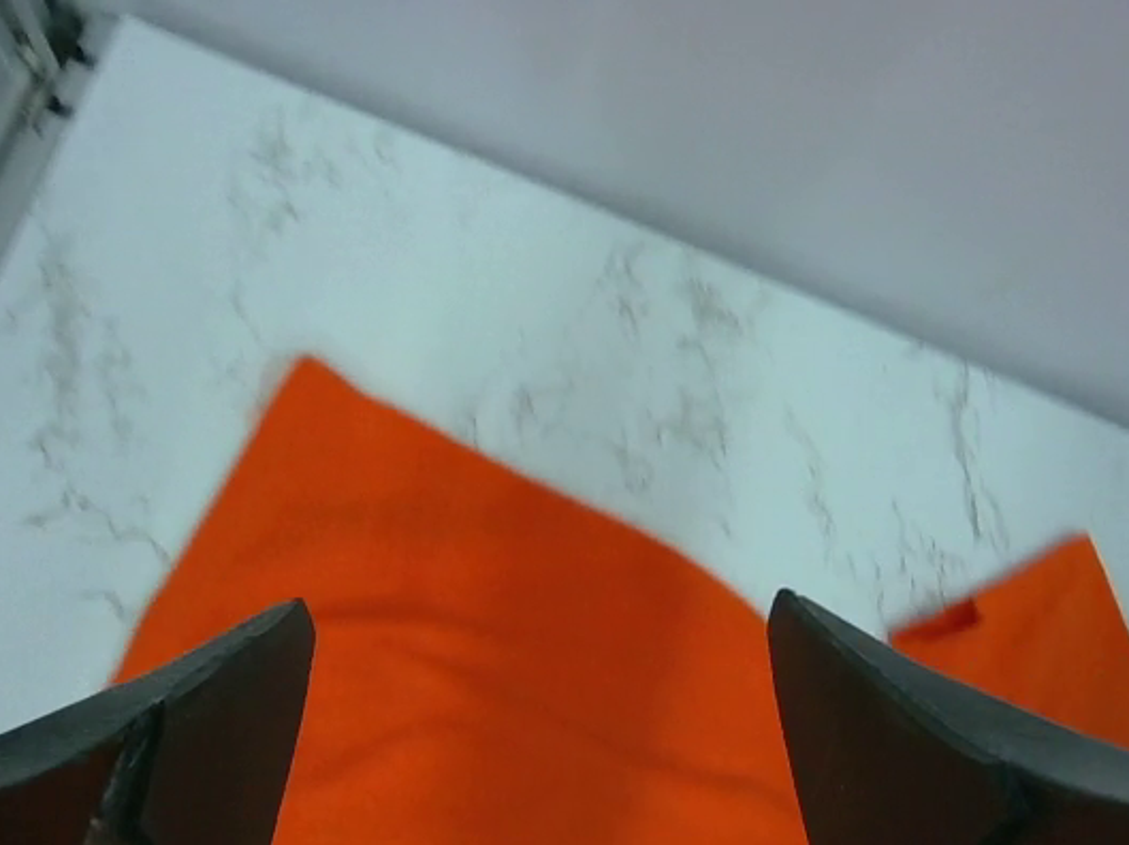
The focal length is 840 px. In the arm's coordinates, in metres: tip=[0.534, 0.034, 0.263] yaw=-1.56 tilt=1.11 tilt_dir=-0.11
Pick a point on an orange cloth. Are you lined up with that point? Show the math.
Orange cloth: at (541, 820)
Spot straight below the gripper: (415, 669)
Offset right in the picture ≈ 0.058 m
Offset up in the picture ≈ -0.068 m
Picture right, in the arm's axes = (cos(yaw), sin(yaw)) = (cos(-1.56), sin(-1.56)) = (0.011, -1.000)
Picture up, in the arm's axes = (-sin(yaw), cos(yaw)) = (1.000, 0.011)
Move = offset right · picture right + offset up · picture up = 0.058 · (0.011, -1.000) + (-0.068) · (1.000, 0.011) = (-0.067, -0.059) m
New position = tip + move = (0.534, 0.034) + (-0.067, -0.059) = (0.467, -0.025) m
Length of the move = √((-0.067)² + (-0.059)²) = 0.089 m
Lined up (within 0.02 m)? 0.089 ≥ 0.02, so no
